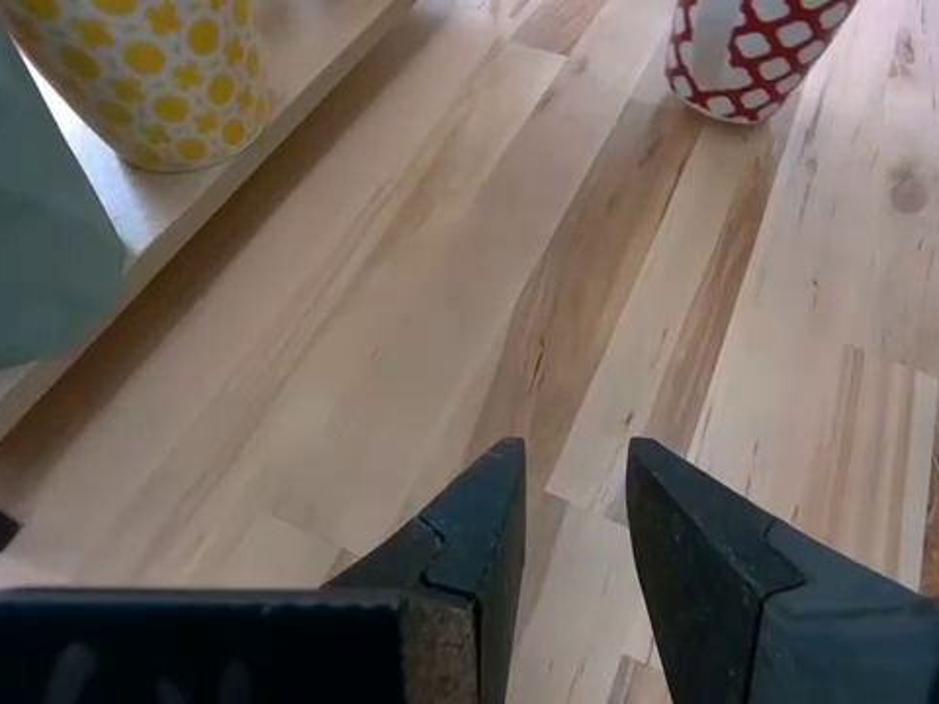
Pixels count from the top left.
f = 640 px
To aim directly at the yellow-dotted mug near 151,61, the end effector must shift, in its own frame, up.
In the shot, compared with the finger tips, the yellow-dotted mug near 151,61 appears higher.
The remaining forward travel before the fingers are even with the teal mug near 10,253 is 75 mm.
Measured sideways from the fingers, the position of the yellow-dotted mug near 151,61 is 130 mm to the left.
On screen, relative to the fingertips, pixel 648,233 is higher.
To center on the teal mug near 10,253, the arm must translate left.
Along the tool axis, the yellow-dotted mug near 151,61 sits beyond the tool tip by 123 mm.
